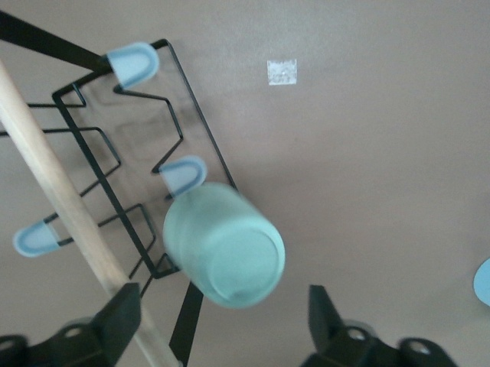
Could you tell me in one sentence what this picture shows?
A mint-coloured cup hangs on a black wire rack with pale blue tips, next to a light wooden rod on a grey surface, with dark gripper parts at the bottom edge.
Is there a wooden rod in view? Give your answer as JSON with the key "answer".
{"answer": "yes"}
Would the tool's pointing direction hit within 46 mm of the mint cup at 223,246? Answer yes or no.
Yes.
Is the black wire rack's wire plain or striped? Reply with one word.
Plain
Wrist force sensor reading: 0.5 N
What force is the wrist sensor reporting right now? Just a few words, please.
It reads 0.5 N
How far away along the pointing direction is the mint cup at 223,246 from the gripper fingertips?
The forward distance from the fingertips along the gripper's pointing direction to the mint cup at 223,246 is 15 mm.
